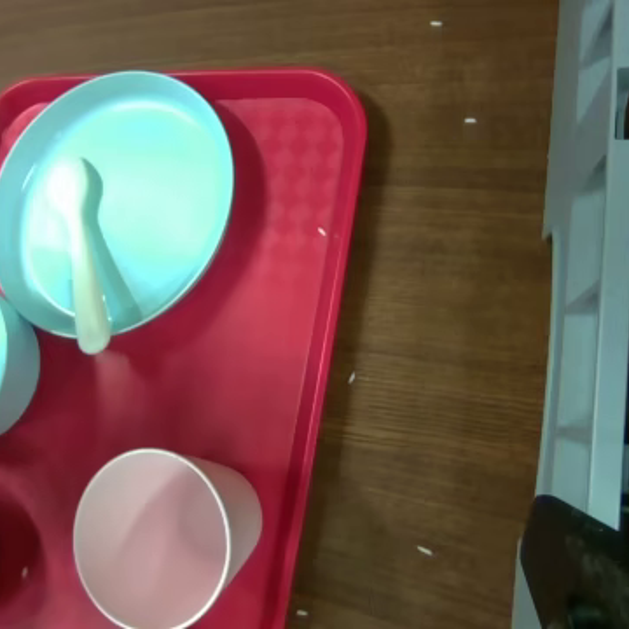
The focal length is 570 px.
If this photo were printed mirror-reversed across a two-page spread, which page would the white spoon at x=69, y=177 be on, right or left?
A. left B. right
B
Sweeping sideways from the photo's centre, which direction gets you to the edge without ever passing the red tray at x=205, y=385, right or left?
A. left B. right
B
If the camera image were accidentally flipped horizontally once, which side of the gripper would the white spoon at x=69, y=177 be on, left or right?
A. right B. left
A
